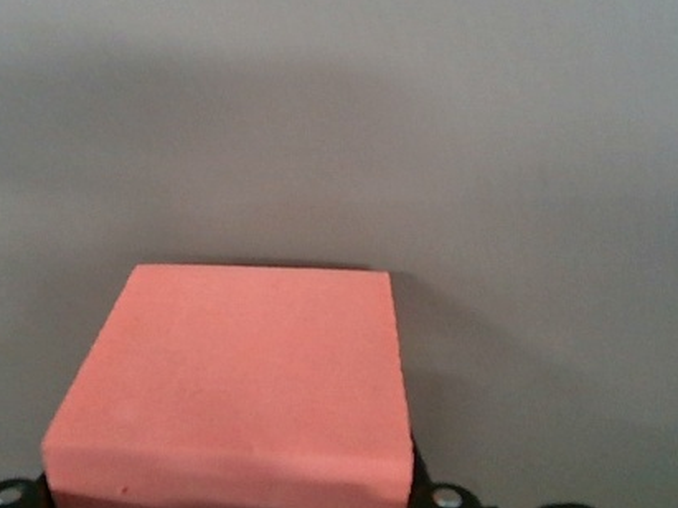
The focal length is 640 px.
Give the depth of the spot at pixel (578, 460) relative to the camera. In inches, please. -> about 7 in
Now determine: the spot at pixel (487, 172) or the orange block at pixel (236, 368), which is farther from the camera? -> the spot at pixel (487, 172)
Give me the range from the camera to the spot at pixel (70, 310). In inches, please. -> about 7 in
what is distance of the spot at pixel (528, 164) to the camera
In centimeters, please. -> about 15 cm
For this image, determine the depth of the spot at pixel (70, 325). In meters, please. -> about 0.18 m
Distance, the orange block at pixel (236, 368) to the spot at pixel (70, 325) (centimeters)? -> about 8 cm
